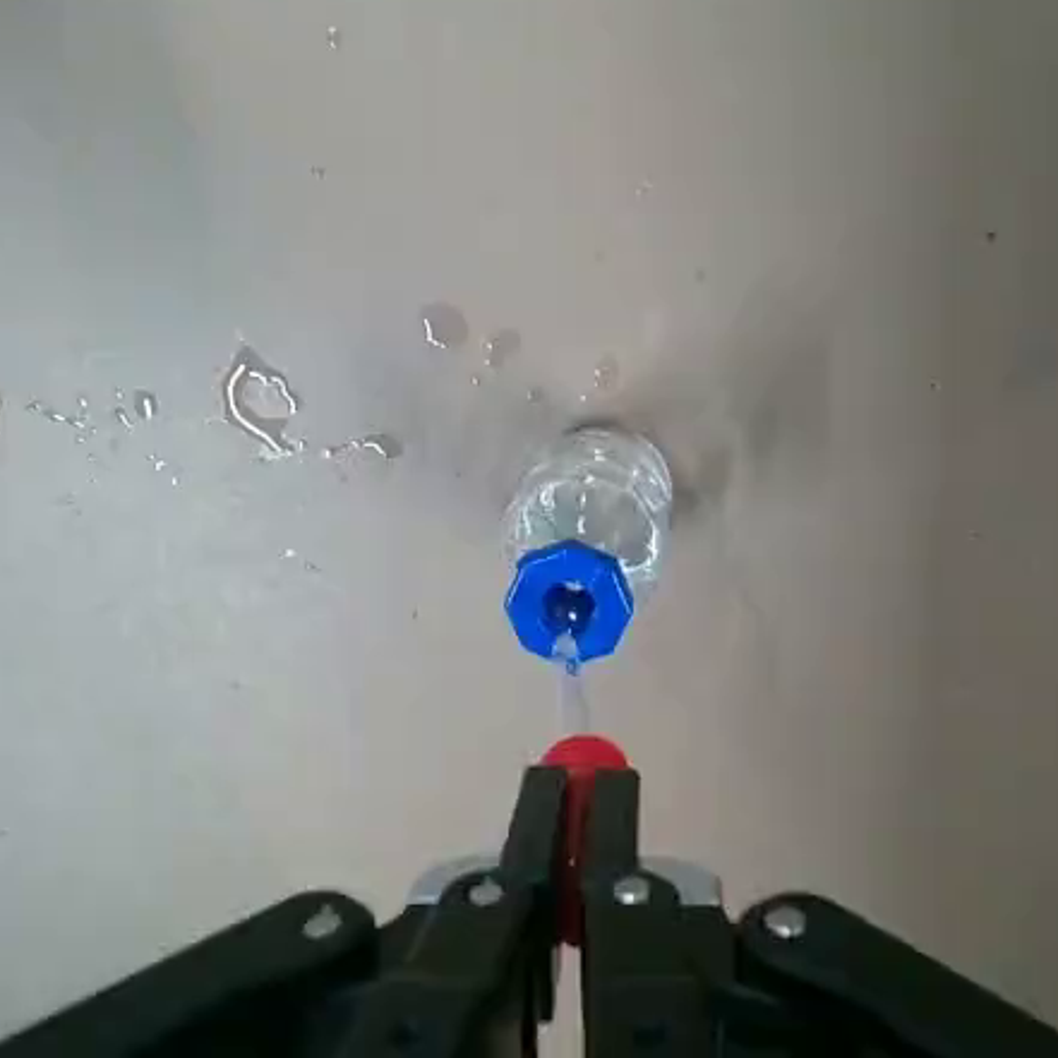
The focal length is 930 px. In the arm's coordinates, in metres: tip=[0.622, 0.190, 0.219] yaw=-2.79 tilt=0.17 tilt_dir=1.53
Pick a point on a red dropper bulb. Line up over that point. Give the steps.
Red dropper bulb: pixel (579, 756)
Going straight down, the gripper lands at: (637, 543)
Offset right in the picture ~ -0.001 m
Offset up in the picture ~ 0.009 m (measured parallel to the ground, though from here the point appears below the landing spot)
Picture right, in the arm's axes = (cos(yaw), sin(yaw)) = (cos(-2.79), sin(-2.79)) = (-0.939, -0.344)
Picture up, in the arm's axes = (-sin(yaw), cos(yaw)) = (0.344, -0.939)
Move = offset right * picture right + offset up * picture up = -0.001 * (-0.939, -0.344) + 0.009 * (0.344, -0.939) = (0.004, -0.008) m
Target = tip + move = (0.622, 0.190) + (0.004, -0.008) = (0.626, 0.182) m
Length of the move = sqrt(0.004**2 + (-0.008)**2) = 0.009 m
Lined up before moving (within 0.02 m)? 0.009 < 0.02, so yes
